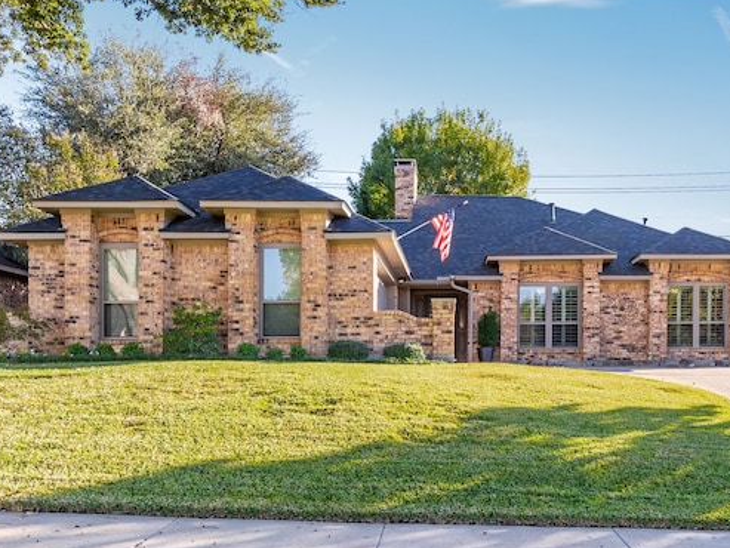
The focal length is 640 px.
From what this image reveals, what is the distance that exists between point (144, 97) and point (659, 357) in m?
21.4

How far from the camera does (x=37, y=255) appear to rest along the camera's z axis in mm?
15055

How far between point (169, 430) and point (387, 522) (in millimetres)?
3357

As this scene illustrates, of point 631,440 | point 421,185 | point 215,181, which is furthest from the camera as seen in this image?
point 421,185

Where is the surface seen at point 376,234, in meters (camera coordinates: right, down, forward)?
(0.28, -0.88, 14.34)

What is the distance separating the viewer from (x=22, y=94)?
26.6 meters

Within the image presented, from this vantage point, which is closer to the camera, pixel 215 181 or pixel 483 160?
pixel 215 181

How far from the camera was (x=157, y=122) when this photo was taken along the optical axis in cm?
2614

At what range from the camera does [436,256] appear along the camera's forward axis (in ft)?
69.3

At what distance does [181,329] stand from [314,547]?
10096 mm

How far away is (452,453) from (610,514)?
6.28ft

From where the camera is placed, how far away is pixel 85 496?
231 inches

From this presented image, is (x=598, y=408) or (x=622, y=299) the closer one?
(x=598, y=408)

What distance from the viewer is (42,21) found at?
441 inches

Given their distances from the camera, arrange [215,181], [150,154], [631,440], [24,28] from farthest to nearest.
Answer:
1. [150,154]
2. [215,181]
3. [24,28]
4. [631,440]

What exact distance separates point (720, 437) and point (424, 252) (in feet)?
46.8

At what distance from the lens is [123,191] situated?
14.6 m

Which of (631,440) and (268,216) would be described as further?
(268,216)

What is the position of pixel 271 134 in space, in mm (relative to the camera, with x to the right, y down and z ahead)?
(-4527, -6846, 31803)

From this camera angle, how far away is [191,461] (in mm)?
6716

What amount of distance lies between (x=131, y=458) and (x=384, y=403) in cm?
325

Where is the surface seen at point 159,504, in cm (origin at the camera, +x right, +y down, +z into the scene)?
(-178, 200, 568)

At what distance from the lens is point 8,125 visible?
24.8 metres
